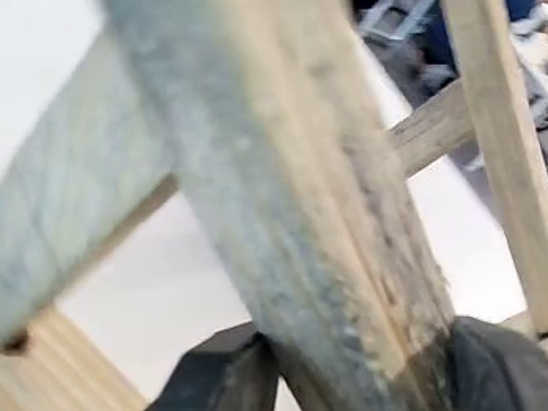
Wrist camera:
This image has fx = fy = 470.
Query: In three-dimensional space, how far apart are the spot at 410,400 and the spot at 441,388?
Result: 0.9 cm
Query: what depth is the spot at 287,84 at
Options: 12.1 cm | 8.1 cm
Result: 8.1 cm
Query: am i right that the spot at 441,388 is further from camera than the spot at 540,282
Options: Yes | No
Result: No
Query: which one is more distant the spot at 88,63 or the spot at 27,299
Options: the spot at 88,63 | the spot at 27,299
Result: the spot at 27,299
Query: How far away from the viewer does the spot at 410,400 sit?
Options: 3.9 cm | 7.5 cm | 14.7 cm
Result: 7.5 cm
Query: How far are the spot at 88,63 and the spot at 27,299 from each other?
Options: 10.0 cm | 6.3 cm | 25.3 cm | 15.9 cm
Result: 6.3 cm
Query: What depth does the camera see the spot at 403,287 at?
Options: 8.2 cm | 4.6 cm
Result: 8.2 cm
